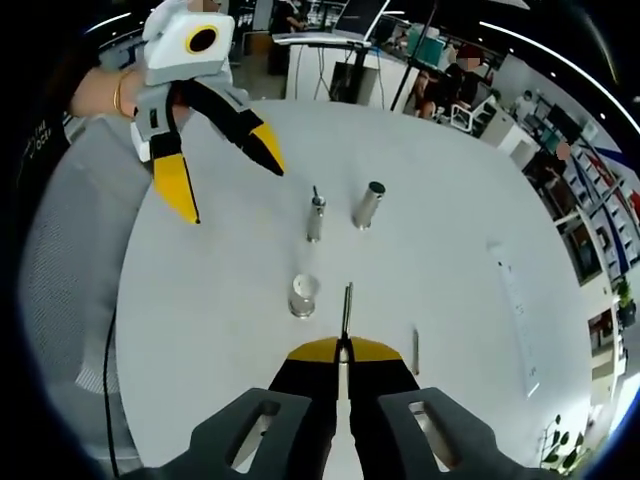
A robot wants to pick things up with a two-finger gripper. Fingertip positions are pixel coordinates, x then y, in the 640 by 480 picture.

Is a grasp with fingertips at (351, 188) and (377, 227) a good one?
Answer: Yes

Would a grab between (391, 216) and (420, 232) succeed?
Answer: No

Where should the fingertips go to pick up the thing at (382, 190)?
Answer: [[352, 197], [384, 213]]

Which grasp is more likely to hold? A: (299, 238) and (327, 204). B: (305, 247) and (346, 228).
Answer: A

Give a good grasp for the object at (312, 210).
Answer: [[299, 212], [332, 232]]

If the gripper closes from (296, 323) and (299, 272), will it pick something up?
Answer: Yes

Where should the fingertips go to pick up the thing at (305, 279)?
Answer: [[280, 292], [326, 302]]

